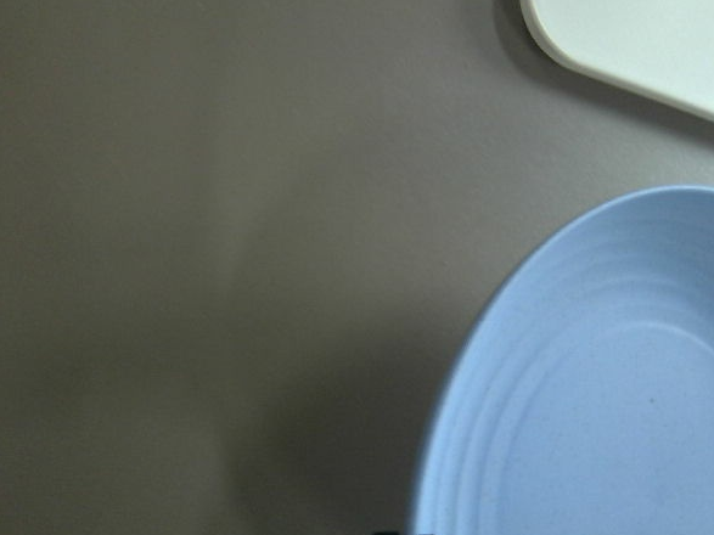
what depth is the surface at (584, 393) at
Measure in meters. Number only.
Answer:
0.185
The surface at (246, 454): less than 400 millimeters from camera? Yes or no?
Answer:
Yes
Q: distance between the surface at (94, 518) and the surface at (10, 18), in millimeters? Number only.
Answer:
172
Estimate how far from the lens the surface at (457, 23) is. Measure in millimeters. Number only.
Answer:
258
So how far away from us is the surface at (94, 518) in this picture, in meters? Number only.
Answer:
0.192
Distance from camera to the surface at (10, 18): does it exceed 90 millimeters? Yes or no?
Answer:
Yes
